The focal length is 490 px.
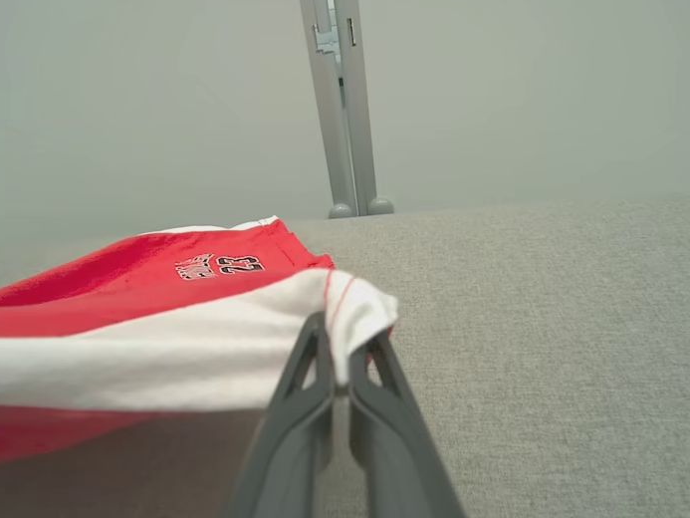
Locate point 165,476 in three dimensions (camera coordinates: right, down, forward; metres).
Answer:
(-0.081, 0.099, 0.213)

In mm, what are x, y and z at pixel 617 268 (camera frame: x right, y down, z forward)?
(172, 6, 316)

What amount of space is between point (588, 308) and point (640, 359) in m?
0.044

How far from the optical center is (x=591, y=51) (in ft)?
2.012

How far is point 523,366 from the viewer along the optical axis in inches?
9.74

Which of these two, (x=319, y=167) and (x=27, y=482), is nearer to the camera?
(x=27, y=482)

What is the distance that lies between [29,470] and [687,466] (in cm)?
29.3

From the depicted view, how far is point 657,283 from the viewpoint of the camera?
0.296 m

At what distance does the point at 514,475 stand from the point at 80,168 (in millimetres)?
733

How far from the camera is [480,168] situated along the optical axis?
686mm

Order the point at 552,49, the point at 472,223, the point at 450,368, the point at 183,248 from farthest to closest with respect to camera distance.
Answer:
1. the point at 552,49
2. the point at 472,223
3. the point at 183,248
4. the point at 450,368

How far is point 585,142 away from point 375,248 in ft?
1.423

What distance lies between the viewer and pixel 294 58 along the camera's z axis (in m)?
0.638

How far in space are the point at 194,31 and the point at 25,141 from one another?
312mm

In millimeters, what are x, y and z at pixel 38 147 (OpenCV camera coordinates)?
(-454, -165, 709)

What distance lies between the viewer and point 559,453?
0.665 ft

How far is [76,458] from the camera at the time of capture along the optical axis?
22.8 centimetres

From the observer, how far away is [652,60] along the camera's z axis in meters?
0.612

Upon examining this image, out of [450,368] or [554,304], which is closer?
[450,368]

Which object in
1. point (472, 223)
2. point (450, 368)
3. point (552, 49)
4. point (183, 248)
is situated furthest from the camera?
point (552, 49)

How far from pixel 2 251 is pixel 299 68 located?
16.03 inches

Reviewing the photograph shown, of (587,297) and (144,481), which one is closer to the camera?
(144,481)

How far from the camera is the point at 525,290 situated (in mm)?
303
